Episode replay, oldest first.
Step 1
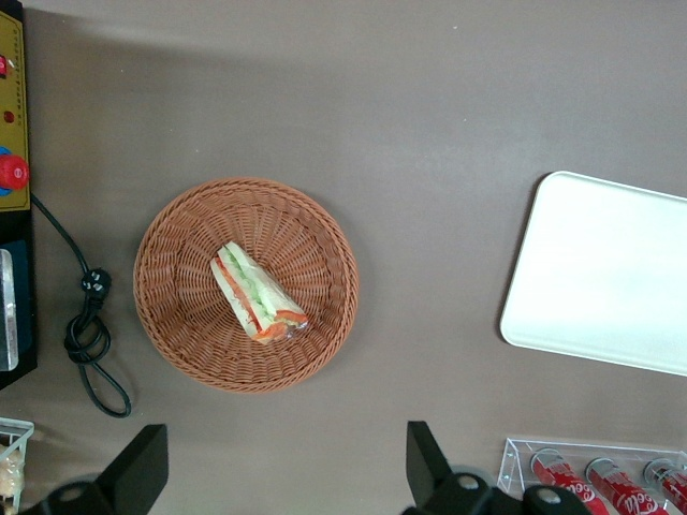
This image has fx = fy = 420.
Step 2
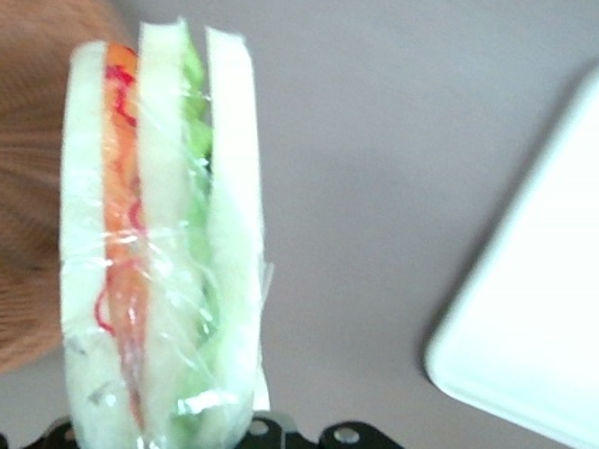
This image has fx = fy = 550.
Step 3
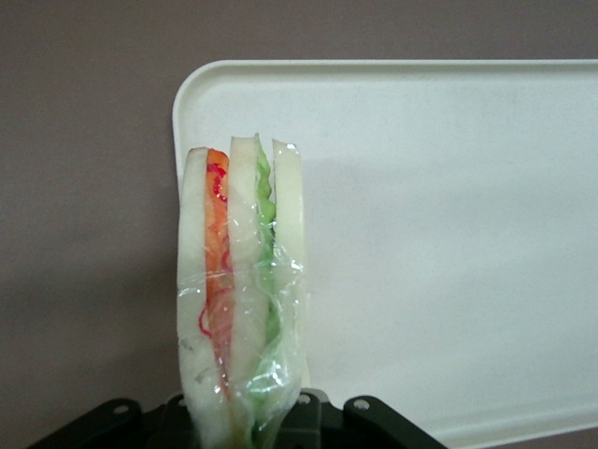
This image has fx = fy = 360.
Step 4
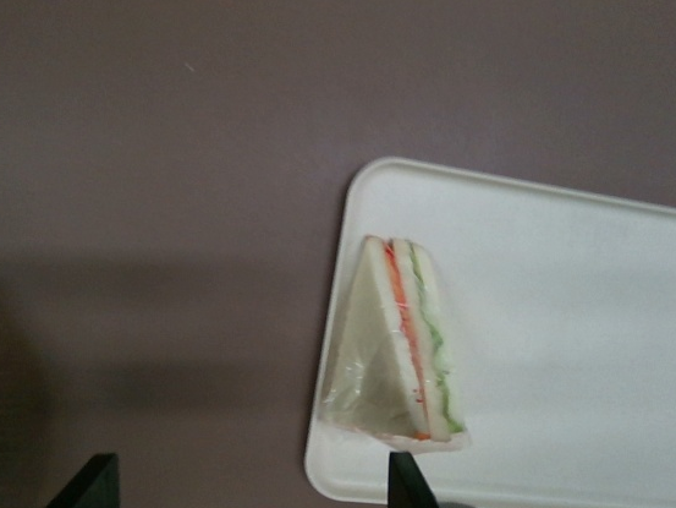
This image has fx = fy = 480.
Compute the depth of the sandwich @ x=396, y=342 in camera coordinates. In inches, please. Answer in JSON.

{"answer_in": 12.2}

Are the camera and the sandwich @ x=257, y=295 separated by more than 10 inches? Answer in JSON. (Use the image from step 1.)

{"answer": true}

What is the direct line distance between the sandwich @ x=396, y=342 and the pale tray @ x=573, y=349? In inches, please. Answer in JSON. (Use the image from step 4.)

{"answer_in": 7.0}

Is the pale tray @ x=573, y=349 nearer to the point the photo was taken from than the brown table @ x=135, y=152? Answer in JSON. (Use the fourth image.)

{"answer": false}

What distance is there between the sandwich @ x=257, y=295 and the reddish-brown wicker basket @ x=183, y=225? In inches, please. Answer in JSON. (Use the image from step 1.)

{"answer_in": 5.9}

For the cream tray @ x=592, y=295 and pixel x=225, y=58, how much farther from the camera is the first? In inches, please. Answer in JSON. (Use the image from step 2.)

{"answer_in": 12.0}

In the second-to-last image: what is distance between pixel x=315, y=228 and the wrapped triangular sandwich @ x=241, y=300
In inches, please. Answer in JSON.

{"answer_in": 5.5}

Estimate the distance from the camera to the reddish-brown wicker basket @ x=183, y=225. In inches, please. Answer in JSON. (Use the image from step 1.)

{"answer_in": 21.7}

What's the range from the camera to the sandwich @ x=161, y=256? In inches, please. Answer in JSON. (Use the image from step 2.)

{"answer_in": 4.1}

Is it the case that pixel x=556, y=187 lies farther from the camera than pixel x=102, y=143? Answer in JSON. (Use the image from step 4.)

{"answer": true}

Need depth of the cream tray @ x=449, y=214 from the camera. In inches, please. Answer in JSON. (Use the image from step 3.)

{"answer_in": 10.2}

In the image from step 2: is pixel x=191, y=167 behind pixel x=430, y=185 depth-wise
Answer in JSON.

{"answer": false}

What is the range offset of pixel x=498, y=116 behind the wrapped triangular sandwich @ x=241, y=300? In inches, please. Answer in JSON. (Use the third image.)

{"answer_in": 6.2}

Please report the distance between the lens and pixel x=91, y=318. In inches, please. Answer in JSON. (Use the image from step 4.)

{"answer_in": 13.2}

